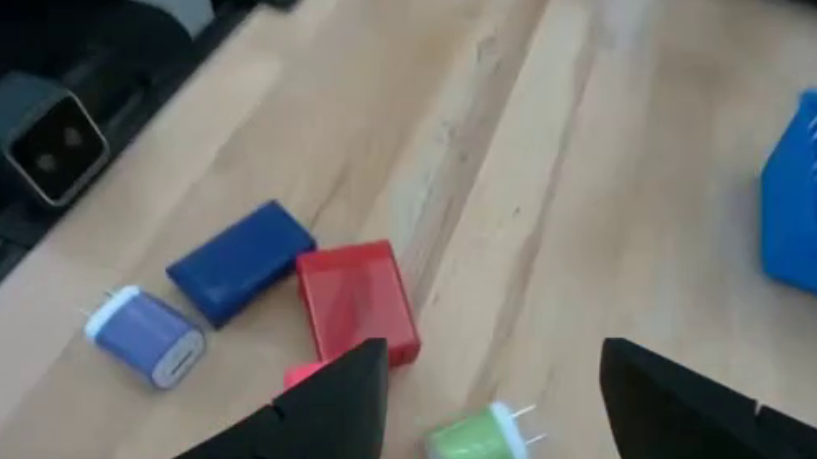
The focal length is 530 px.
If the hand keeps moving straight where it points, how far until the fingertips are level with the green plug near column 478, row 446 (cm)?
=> About 7.2 cm along the axis.
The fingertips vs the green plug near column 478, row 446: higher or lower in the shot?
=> The fingertips are higher in the shot.
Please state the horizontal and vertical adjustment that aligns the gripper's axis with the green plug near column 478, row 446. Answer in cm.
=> Move 0.3 cm right and 8.1 cm down.
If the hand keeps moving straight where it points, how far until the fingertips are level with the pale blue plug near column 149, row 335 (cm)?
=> About 9.0 cm along the axis.
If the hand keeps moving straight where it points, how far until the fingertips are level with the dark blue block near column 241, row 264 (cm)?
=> About 13.0 cm along the axis.
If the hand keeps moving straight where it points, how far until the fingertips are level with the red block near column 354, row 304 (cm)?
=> About 11.3 cm along the axis.
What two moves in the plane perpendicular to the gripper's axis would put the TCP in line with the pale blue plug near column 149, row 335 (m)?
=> You'd move 0.127 m left and 0.042 m down.
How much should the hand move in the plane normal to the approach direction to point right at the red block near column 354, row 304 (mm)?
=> It's 49 mm left and 39 mm down in the gripper's frame.
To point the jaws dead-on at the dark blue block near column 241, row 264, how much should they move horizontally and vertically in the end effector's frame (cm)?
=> Move 10.2 cm left and 2.7 cm down.
